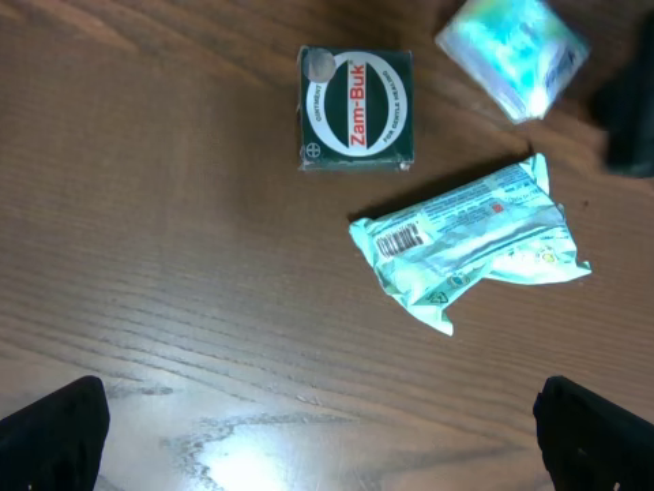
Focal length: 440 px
the small box at (357, 81) - width: 6.2 centimeters.
the barcode at (402, 239) depth (from camera): 24.4 centimeters.
the small box at (357, 81)–the barcode at (402, 239) distance: 8.9 centimeters.
measured depth of the small box at (357, 81): 23.8 centimeters.
the green packet at (484, 232) camera range: 24.0 centimeters.
